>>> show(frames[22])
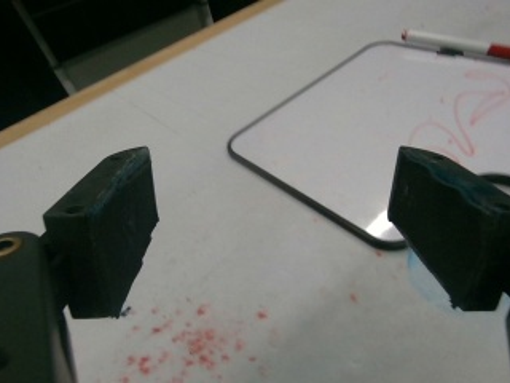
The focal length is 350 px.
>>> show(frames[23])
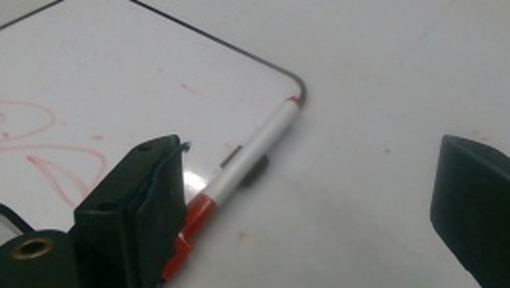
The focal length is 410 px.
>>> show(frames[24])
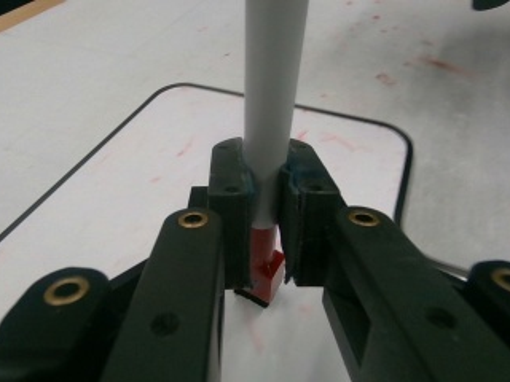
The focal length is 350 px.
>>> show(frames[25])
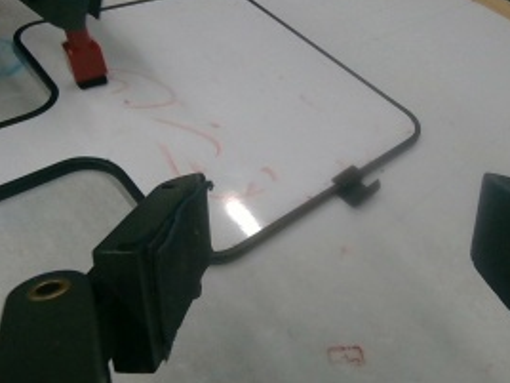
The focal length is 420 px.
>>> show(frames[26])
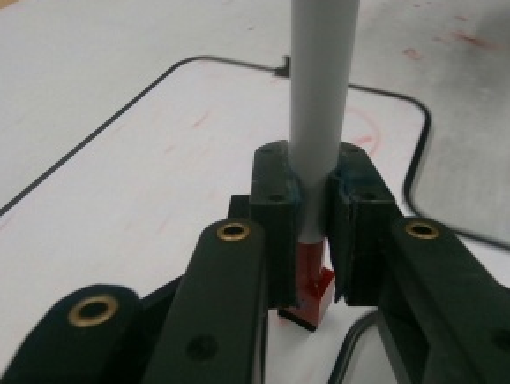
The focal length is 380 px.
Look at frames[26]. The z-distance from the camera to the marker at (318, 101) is 3 inches.
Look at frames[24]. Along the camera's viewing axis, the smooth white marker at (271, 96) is 3 inches out.
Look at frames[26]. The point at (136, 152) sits 8 inches from the camera.
